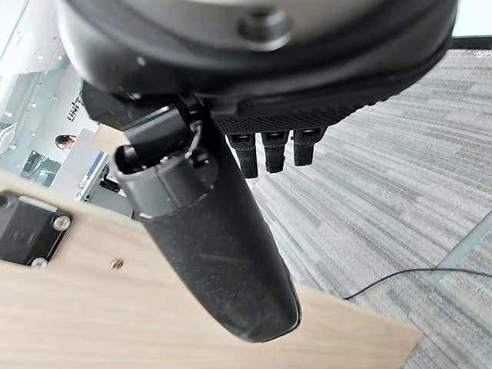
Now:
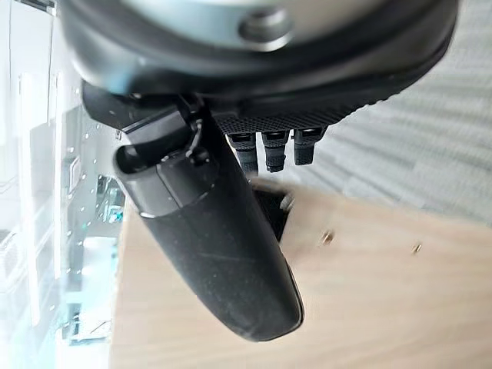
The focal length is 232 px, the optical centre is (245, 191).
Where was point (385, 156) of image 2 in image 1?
[301, 210]
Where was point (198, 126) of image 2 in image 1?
on the gripper
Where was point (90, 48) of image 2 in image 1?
on the gripper
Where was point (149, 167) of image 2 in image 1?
on the gripper
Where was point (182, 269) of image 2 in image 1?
on the gripper
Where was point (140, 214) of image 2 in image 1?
on the gripper
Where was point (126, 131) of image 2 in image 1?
on the gripper
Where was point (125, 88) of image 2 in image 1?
on the gripper
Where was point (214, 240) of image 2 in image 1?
on the gripper
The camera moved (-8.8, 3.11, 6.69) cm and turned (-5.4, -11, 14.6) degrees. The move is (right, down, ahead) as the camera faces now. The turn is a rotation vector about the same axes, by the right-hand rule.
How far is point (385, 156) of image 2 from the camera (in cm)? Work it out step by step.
In image 1: (301, 210)
Lens distortion: small
With the camera's turn undone = (301, 210) rotated by (5.4, 11, -14.6) degrees = (351, 167)
Parallax in x = 351 - 385 = -34 px
Pixels from centre = 351 - 245 = 106 px
Depth = (focal length * move right - pixels from centre * move ahead) / parallax = (232 * (-8.8) - 106 * 6.69) / (-34) = (-2041.6 - 709.14) / (-34) = -2750.74 / (-34) = 80.9 cm
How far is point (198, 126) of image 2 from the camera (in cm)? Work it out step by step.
In image 1: it moves with the camera, so can't triangulate
Depth by eye ≈ 6.0 cm
